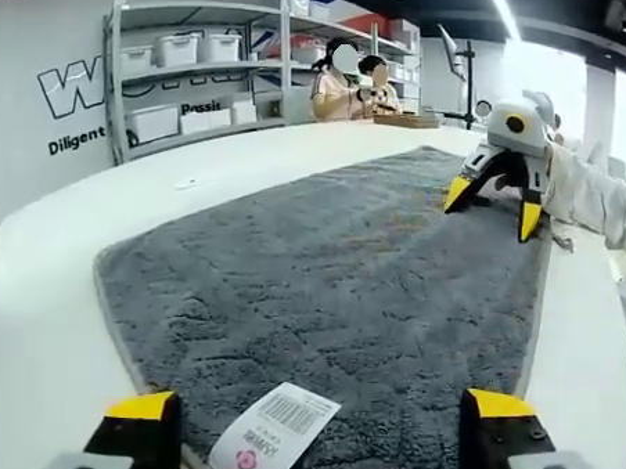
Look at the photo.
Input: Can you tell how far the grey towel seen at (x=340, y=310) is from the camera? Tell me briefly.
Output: The grey towel seen at (x=340, y=310) has a depth from the camera of 16.2 centimetres.
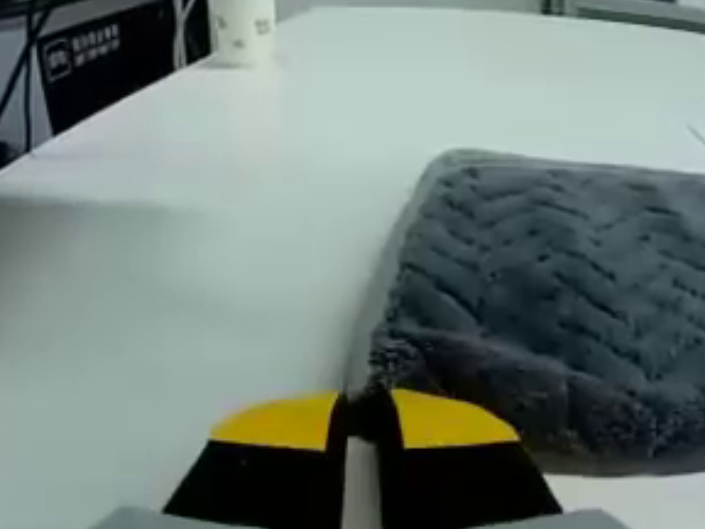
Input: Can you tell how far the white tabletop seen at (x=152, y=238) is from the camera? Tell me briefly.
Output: The white tabletop seen at (x=152, y=238) has a depth from the camera of 21.4 centimetres.
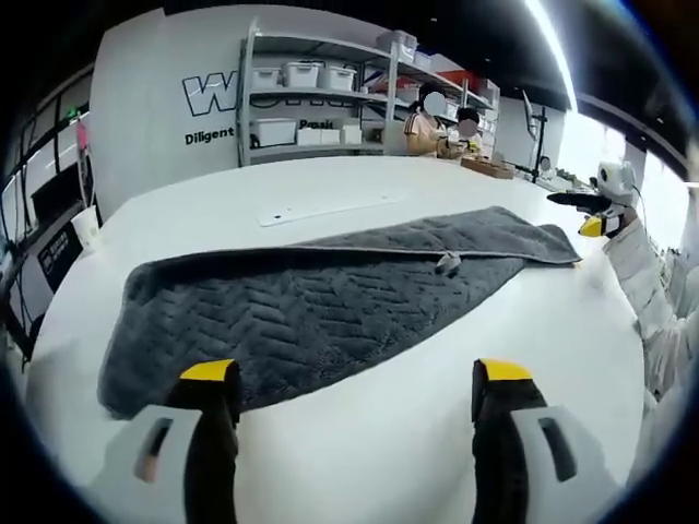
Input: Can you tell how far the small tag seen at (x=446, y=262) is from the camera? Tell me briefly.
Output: The small tag seen at (x=446, y=262) has a depth from the camera of 23.2 centimetres.
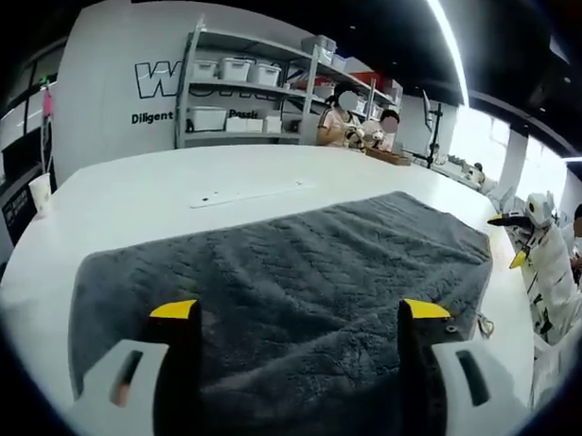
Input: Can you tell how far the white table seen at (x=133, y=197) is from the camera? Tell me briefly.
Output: The white table seen at (x=133, y=197) has a depth from the camera of 30.3 centimetres.
